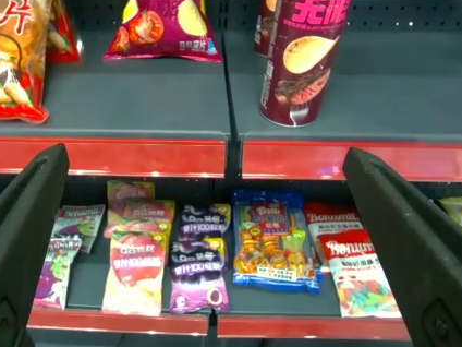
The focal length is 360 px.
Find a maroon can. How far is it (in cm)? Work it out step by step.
Location: (307, 43)
Edge pixels: (271, 40), (335, 51)
Span in the image = √((335 − 271)² + (51 − 40)²) = 65 px
Real span ≈ 6.0 cm
Distance = focal length × real span / span in the image = 360 × 6.0 / 65 = 33.2 cm
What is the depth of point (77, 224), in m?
0.775
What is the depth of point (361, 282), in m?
0.676
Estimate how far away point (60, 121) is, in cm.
39.8
